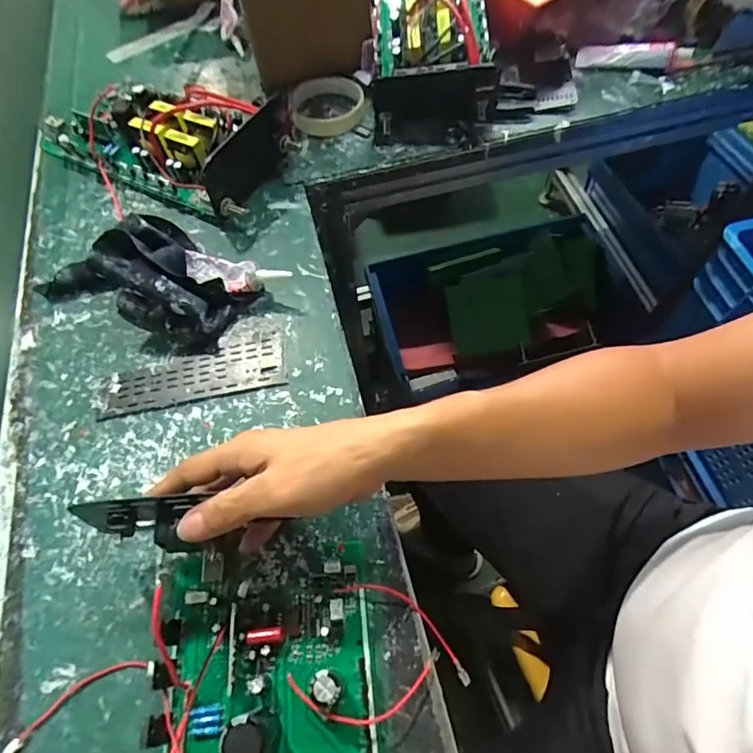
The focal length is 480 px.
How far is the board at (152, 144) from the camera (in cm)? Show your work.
Edges: (43, 125), (293, 147)
True size ~ 27.0 cm
Size in the image = sqrt((293 - 43)**2 + (147 - 125)**2) = 251 px
Depth = focal length * true size / size in the image = 480 * 27.0 / 251 = 51.6 cm
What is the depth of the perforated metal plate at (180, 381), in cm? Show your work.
Edges: (102, 394), (284, 357)
True size ~ 15.7 cm
Size in the image = sqrt((284 - 102)**2 + (394 - 357)**2) = 186 px
Depth = focal length * true size / size in the image = 480 * 15.7 / 186 = 40.5 cm
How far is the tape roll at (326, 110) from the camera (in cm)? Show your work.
Edges: (290, 105), (367, 105)
True size ~ 8.9 cm
Size in the image = 367 - 290 = 77 px
Depth = focal length * true size / size in the image = 480 * 8.9 / 77 = 55.5 cm
